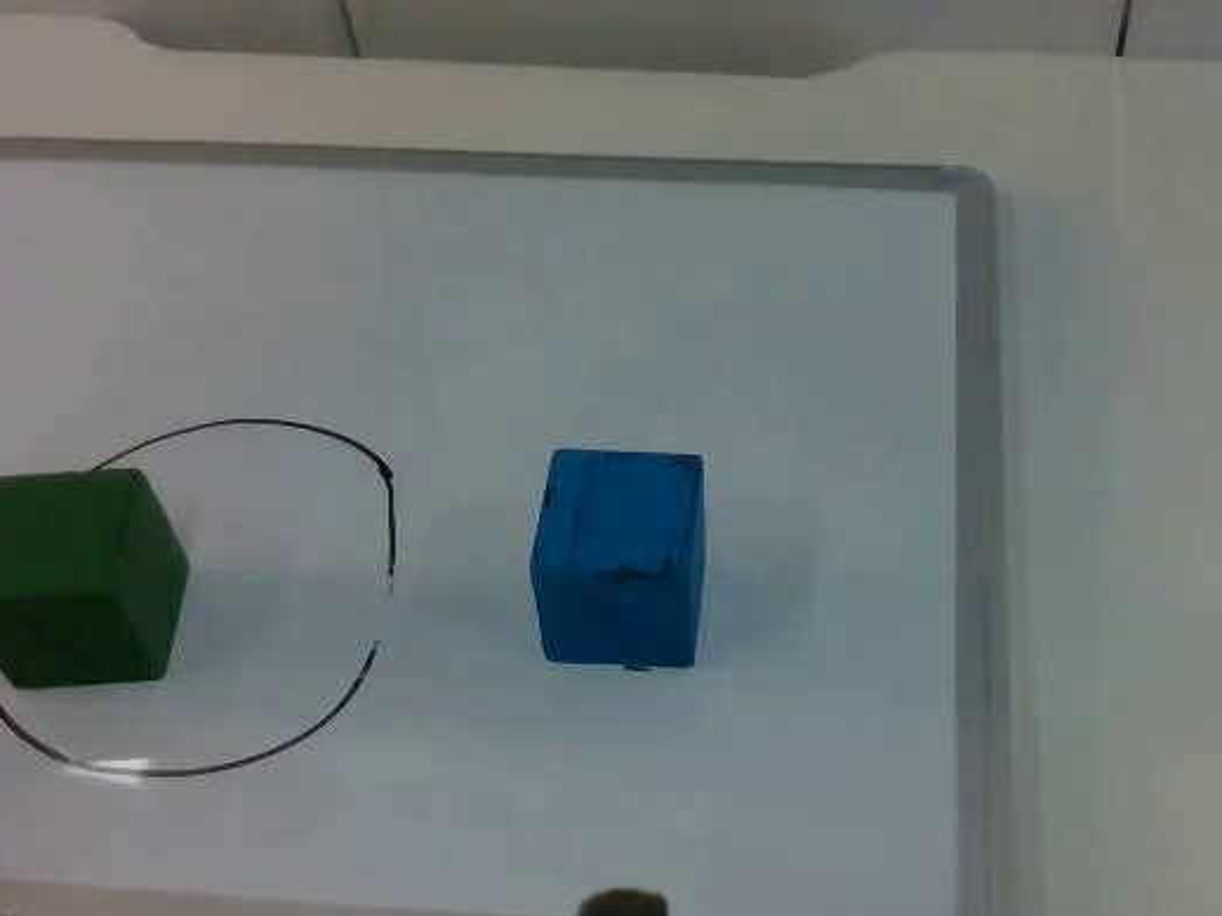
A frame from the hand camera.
If the camera were level and pointing due south, would the green cube at pixel column 81, row 554 be toward the east or west? Answer: East.
Picture this frame reflected across its vertical center line. On which side of the green cube at pixel column 81, row 554, left or right, does the blue cube at pixel column 620, row 542 land? Answer: Left.
